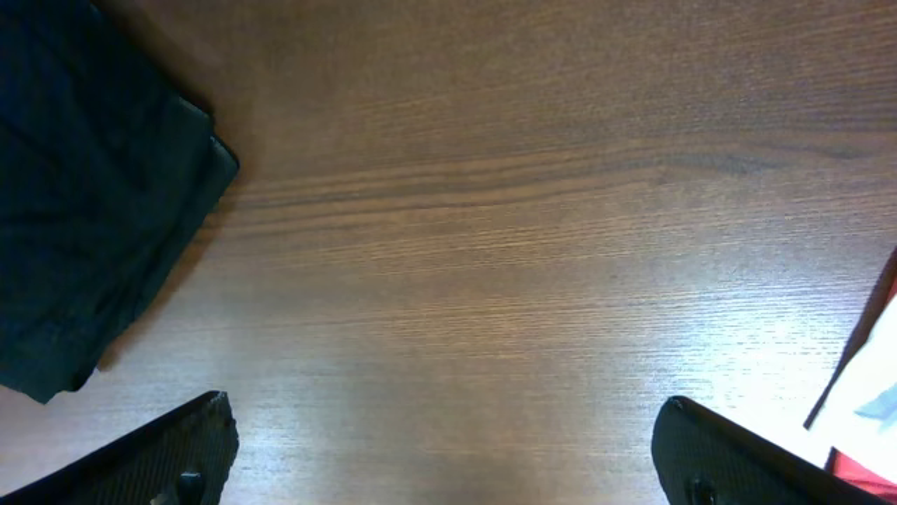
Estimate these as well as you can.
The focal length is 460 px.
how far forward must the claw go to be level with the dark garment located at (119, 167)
25.4 cm
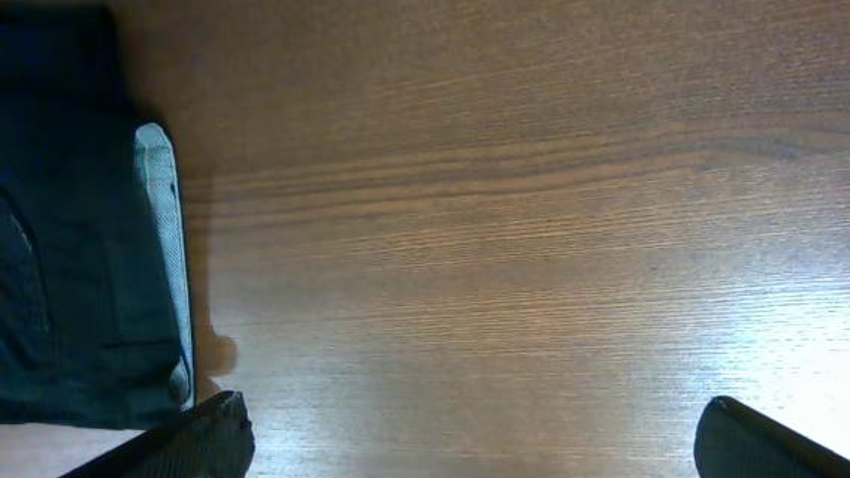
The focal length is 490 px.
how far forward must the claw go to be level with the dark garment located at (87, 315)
21.9 cm
